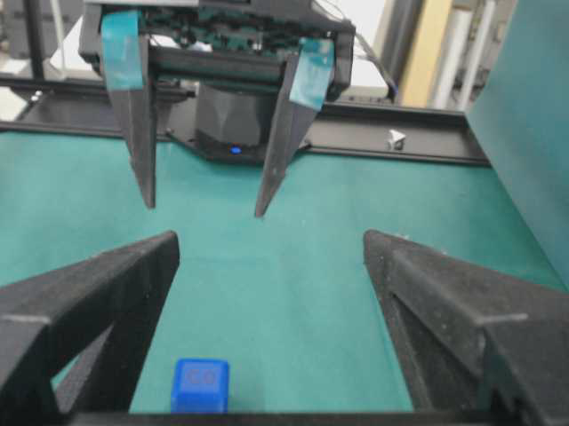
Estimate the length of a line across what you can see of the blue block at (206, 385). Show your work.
Physical size ≈ 3.9 cm
Edges: (172, 385), (228, 385)
Size in the image = 228 − 172 = 56 px
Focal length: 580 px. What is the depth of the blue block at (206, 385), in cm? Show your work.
Depth = focal length × physical size / size in the image = 580 × 3.9 / 56 = 40.4 cm
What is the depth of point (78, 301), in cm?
9.7
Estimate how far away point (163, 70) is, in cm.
27.1
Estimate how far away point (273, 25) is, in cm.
25.7
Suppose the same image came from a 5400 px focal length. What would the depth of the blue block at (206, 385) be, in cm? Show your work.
Depth = focal length × physical size / size in the image = 5400 × 3.9 / 56 = 376.1 cm
